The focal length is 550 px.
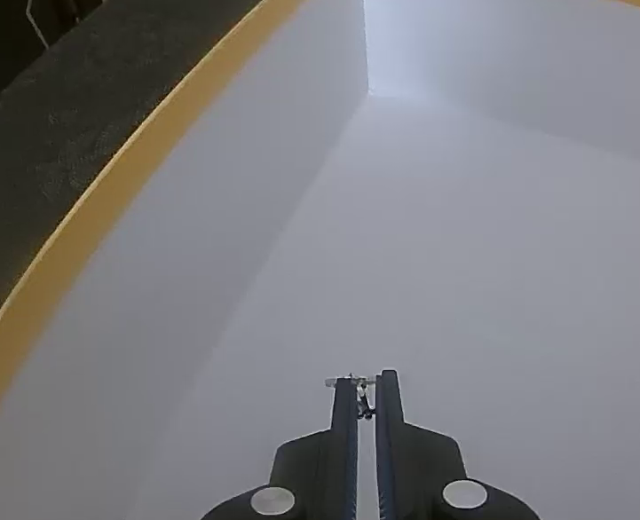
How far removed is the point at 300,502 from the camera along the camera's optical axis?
0.262 ft

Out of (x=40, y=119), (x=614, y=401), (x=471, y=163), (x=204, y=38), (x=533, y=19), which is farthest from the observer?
(x=204, y=38)

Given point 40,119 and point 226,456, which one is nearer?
point 226,456

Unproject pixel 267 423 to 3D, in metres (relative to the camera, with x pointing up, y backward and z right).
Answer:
(-0.062, -0.200, -0.020)

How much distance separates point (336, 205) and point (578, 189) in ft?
0.40

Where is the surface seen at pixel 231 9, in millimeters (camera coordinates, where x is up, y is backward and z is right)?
(196, -392, -72)

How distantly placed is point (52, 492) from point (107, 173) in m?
0.09

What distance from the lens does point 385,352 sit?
21.3 cm

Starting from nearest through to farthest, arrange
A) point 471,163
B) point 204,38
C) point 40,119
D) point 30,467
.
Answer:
point 30,467 → point 471,163 → point 40,119 → point 204,38

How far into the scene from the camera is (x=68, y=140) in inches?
12.39

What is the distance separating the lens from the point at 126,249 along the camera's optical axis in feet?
0.49

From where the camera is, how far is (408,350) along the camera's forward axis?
0.698ft

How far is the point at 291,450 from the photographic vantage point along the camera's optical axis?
9.7 cm

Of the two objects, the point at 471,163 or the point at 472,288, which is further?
the point at 471,163

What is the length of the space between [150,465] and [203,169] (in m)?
0.11

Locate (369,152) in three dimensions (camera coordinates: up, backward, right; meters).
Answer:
(0.056, -0.278, 0.025)

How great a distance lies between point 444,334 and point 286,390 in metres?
0.07

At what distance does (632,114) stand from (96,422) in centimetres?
27.2

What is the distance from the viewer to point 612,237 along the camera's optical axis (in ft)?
0.77

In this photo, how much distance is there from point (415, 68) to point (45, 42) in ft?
2.90

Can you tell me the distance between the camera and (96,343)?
14.6 cm

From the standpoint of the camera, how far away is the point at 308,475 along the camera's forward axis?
0.295 feet
